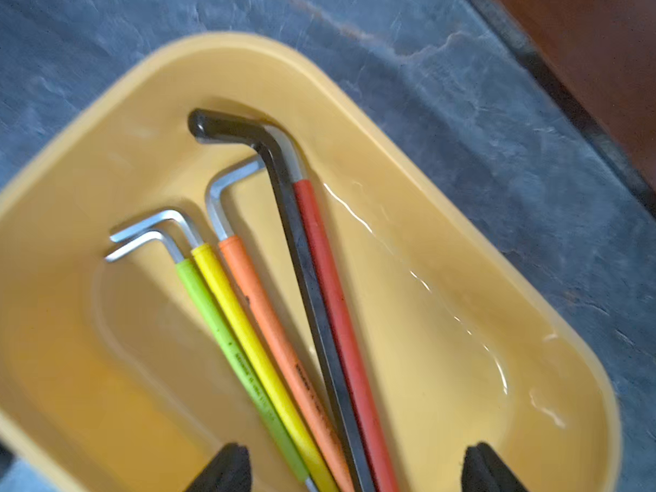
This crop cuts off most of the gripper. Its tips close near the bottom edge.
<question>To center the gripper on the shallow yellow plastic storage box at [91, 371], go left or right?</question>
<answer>left</answer>
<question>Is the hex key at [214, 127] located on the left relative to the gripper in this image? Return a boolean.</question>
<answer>True</answer>
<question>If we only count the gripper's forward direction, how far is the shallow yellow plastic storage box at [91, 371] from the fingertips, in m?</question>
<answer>0.061</answer>
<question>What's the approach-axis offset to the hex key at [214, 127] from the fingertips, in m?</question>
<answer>0.105</answer>
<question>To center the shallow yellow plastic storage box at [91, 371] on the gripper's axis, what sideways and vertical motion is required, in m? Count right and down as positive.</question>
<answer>(-0.116, 0.025)</answer>
